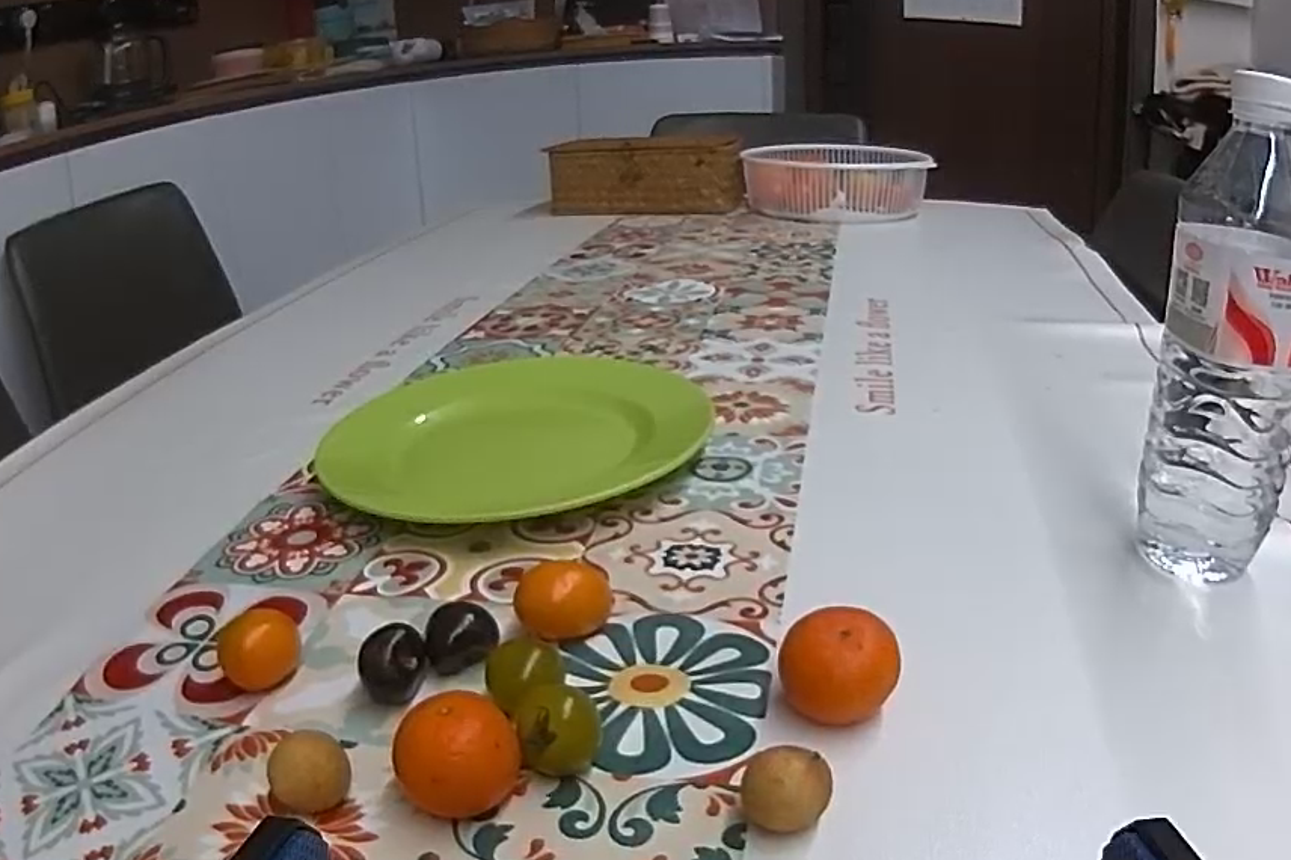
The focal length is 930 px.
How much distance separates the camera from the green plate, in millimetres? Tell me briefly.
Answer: Estimated at 514 mm.
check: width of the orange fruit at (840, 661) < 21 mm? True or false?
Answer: false
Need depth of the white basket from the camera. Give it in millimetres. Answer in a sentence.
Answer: It's roughly 1111 mm from the lens.
